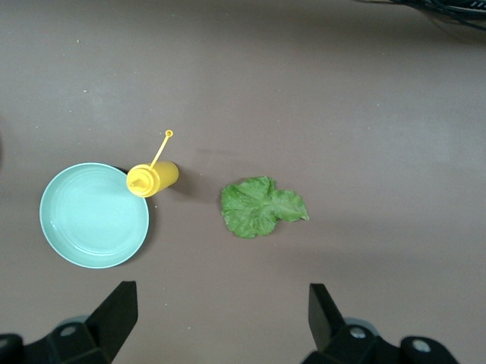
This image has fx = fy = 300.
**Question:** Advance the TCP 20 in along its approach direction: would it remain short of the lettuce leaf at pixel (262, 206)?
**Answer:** No.

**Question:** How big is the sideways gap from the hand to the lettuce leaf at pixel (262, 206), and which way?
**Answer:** 48 mm to the right.

